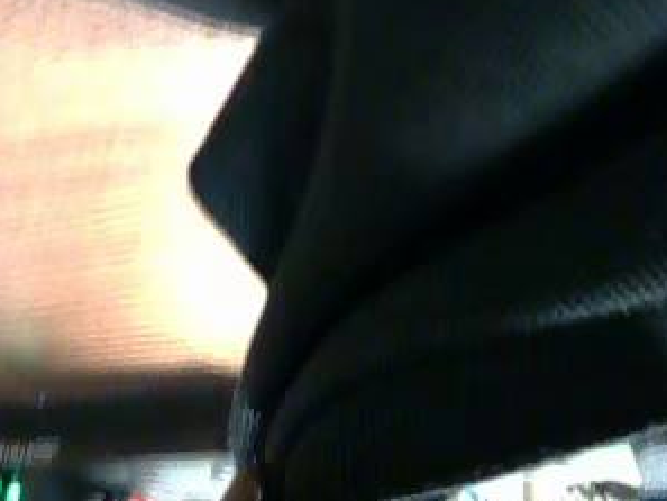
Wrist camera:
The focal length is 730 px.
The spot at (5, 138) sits 15.2 centimeters from the camera.
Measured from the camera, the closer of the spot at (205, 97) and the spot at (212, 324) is the spot at (205, 97).
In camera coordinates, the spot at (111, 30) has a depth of 12.4 centimeters.
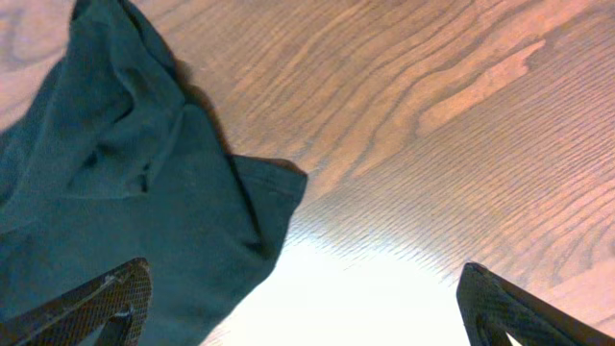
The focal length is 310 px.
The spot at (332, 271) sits 29.1 centimeters from the camera.
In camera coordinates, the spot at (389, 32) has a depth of 25.6 centimeters.
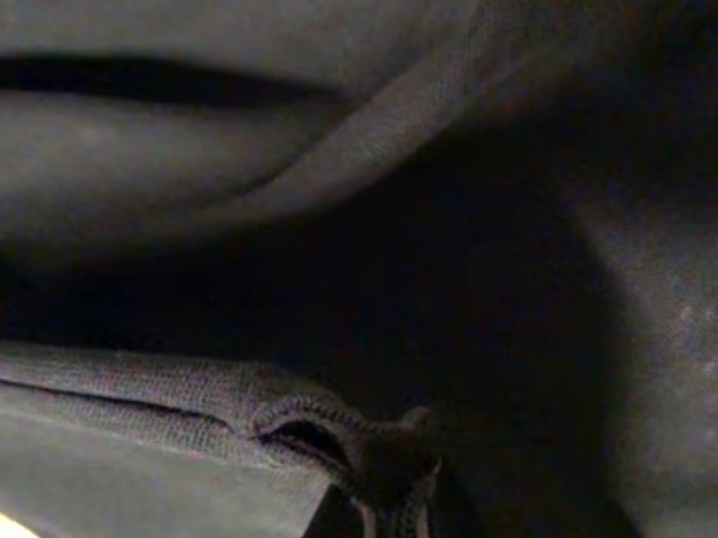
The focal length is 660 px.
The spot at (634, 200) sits 12.4 centimeters from the camera.
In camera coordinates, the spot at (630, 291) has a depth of 12.9 centimeters.
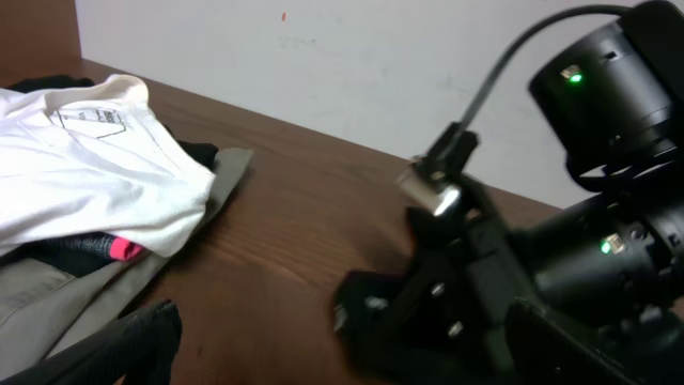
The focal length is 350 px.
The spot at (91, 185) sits 22.4 centimeters from the camera.
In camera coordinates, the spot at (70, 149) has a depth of 24.0 centimeters.
